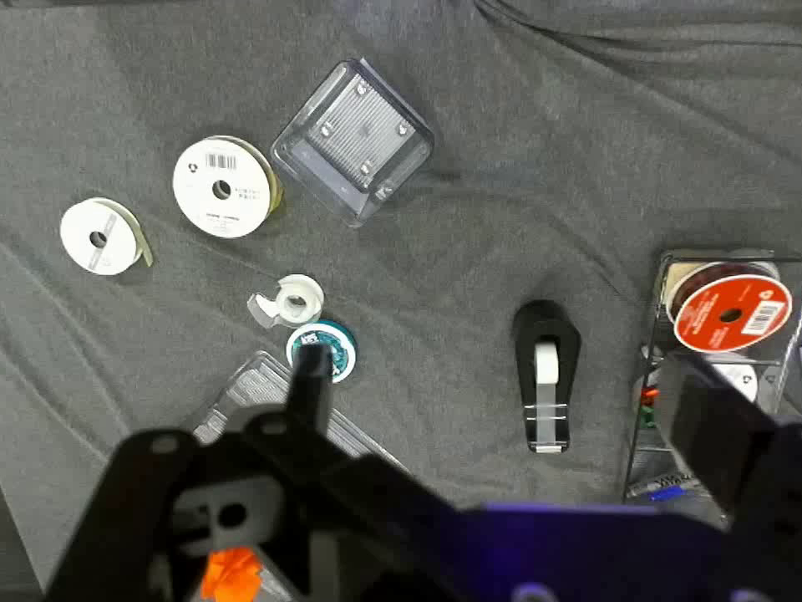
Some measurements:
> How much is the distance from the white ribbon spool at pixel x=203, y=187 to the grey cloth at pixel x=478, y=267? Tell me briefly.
Approximately 0.297 m.
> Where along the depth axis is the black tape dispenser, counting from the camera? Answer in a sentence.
I'd say 0.613 m.
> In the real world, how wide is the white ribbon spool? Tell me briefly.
The white ribbon spool: about 0.104 m.
